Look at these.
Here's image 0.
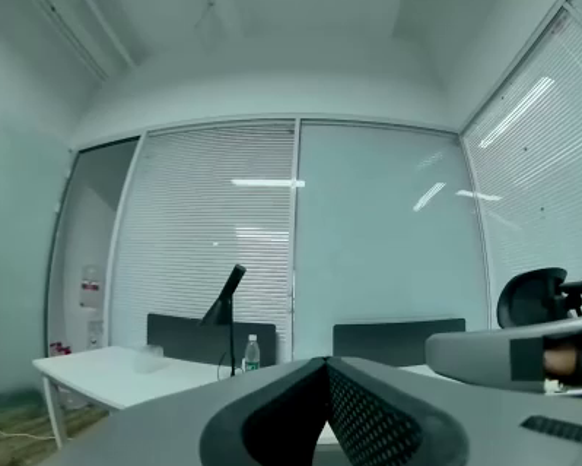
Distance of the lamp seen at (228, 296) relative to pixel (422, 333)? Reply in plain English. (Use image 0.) distance from pixel (422, 333) to the lamp seen at (228, 296) is roughly 102 cm
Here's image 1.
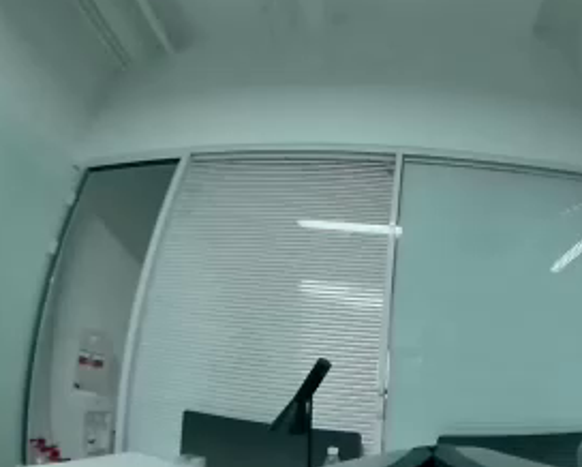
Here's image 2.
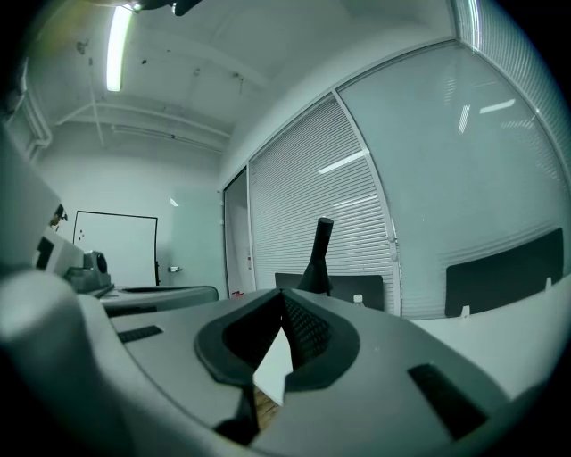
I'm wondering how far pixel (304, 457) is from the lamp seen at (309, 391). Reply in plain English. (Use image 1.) The distance separating the lamp seen at (309, 391) and pixel (304, 457) is roughly 50 cm.
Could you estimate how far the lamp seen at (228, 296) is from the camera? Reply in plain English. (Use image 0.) The lamp seen at (228, 296) lies at roughly 81 cm from the camera.
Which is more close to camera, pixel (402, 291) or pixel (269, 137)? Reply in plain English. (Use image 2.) Looking at pixel (402, 291) and pixel (269, 137), the camera sits closer to pixel (402, 291).
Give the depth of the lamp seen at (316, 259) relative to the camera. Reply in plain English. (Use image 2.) The photo places the lamp seen at (316, 259) at a depth of 41 cm.
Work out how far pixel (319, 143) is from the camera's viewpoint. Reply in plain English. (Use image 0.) The photo places pixel (319, 143) at a depth of 142 cm.
